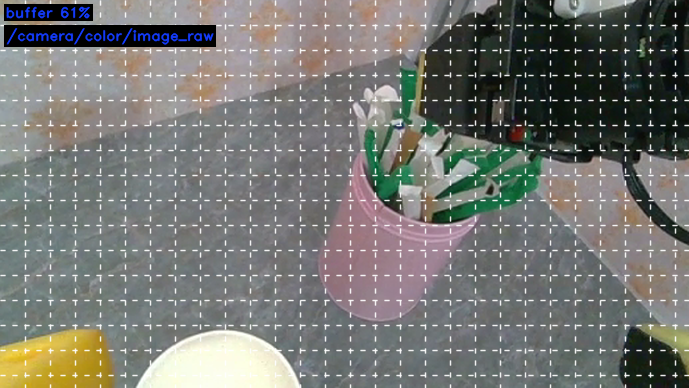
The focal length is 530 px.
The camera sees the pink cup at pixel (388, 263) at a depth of 0.40 metres.
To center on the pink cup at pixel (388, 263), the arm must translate right.
